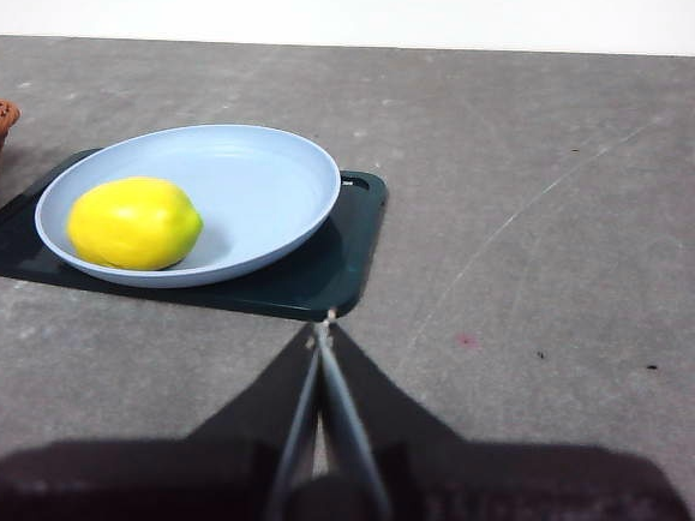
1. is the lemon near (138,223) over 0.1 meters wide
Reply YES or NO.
NO
